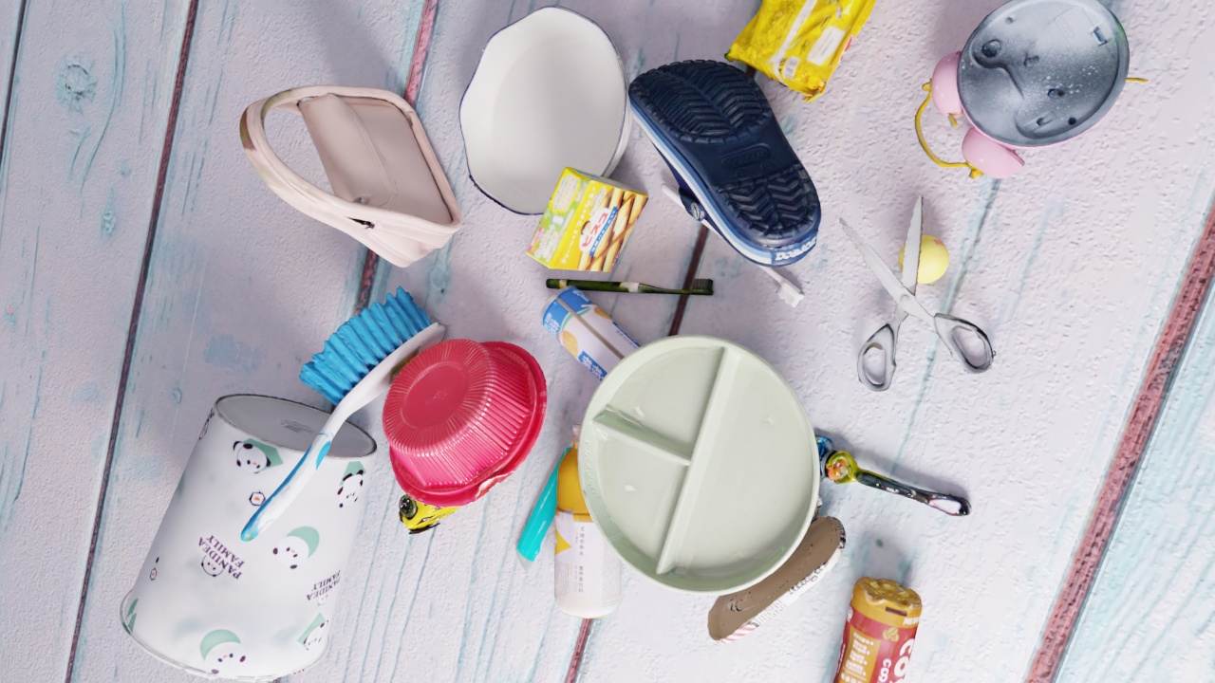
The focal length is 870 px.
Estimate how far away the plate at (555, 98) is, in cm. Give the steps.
Edges: (542, 7), (542, 213)
True span across the line of sight ≈ 21.0 cm
Span in pixels = 213 - 7 = 206 px
Depth = focal length * true span / span in pixels = 870 * 21.0 / 206 = 88.7 cm
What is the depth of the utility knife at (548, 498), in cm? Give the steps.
Edges: (573, 444), (522, 565)
True span across the line of sight ≈ 13.7 cm
Span in pixels = sqrt((573 - 522)^2 + (565 - 444)^2) = 131 px
Depth = focal length * true span / span in pixels = 870 * 13.7 / 131 = 91.0 cm
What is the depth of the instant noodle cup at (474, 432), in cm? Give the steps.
Edges: (462, 338), (462, 506)
True span across the line of sight ≈ 17.2 cm
Span in pixels = 506 - 338 = 168 px
Depth = focal length * true span / span in pixels = 870 * 17.2 / 168 = 89.1 cm
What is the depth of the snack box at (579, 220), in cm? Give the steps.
Edges: (607, 179), (565, 270)
True span across the line of sight ≈ 9.5 cm
Span in pixels = sqrt((607 - 565)^2 + (270 - 179)^2) = 100 px
Depth = focal length * true span / span in pixels = 870 * 9.5 / 100 = 82.7 cm
